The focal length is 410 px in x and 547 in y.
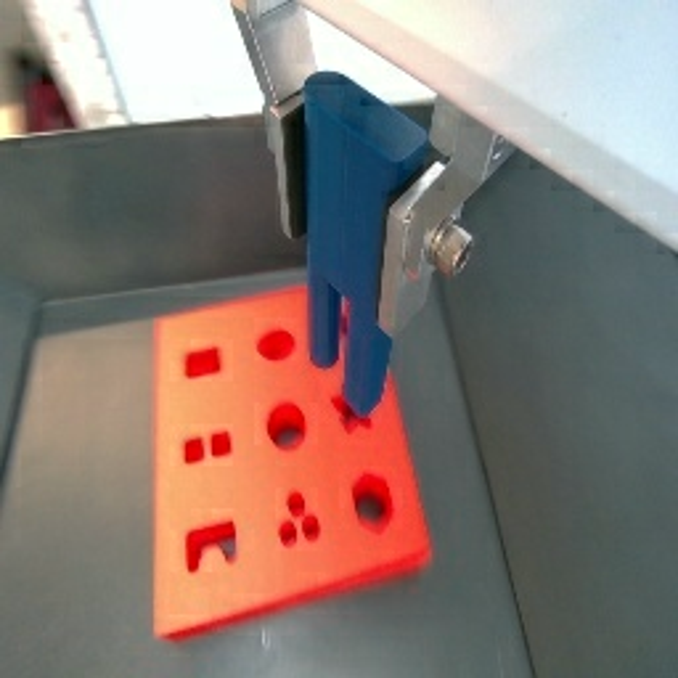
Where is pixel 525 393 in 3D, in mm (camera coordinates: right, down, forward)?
(193, 40, 407)

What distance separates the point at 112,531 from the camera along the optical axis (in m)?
0.399

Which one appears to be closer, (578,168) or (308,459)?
(578,168)

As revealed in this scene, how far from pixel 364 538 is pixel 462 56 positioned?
327mm

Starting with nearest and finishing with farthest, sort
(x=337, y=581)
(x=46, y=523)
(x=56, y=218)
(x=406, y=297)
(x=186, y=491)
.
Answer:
1. (x=406, y=297)
2. (x=337, y=581)
3. (x=186, y=491)
4. (x=46, y=523)
5. (x=56, y=218)

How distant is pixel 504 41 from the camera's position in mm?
67

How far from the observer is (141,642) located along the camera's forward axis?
0.362 metres

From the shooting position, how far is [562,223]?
1.351 ft

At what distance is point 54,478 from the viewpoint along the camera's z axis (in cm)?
41.8

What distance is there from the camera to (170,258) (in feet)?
1.613

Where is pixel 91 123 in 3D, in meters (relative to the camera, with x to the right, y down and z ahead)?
(-0.267, -0.180, 0.456)

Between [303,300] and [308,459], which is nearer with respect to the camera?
[308,459]

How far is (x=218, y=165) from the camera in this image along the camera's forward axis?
0.430m

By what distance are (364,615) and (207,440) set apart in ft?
0.614

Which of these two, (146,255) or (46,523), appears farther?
(146,255)

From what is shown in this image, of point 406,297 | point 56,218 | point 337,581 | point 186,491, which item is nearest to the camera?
point 406,297

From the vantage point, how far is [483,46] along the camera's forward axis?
0.225 ft

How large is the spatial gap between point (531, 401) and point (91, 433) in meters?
0.453

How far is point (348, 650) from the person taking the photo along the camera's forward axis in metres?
0.363

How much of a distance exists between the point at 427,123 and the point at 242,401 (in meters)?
0.293

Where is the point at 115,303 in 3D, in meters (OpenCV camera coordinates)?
(-0.265, -0.033, 0.504)

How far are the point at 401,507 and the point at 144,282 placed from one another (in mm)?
363

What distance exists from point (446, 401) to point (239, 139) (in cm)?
30.4
